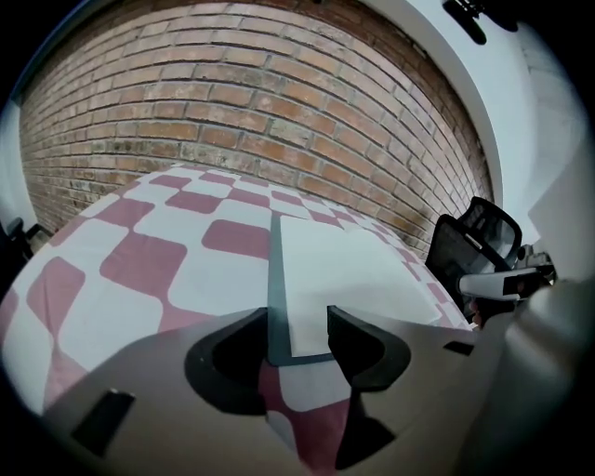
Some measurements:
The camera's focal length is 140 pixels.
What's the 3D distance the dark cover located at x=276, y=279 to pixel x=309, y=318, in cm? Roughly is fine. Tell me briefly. About 5 cm apart.
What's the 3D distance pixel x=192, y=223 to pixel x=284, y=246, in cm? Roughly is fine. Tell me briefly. About 13 cm apart.
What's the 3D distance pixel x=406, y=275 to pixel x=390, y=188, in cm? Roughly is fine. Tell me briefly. About 37 cm apart.
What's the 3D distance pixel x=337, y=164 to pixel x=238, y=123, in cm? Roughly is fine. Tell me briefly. About 31 cm apart.
